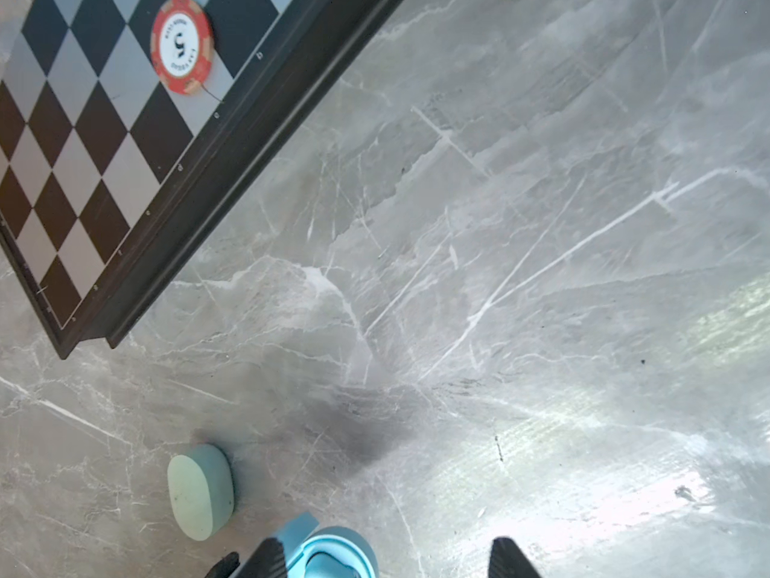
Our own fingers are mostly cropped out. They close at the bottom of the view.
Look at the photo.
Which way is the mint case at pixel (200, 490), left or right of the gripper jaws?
My answer: left.

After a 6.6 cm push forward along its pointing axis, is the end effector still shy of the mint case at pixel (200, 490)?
Yes

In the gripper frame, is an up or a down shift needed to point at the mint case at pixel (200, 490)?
Move down.

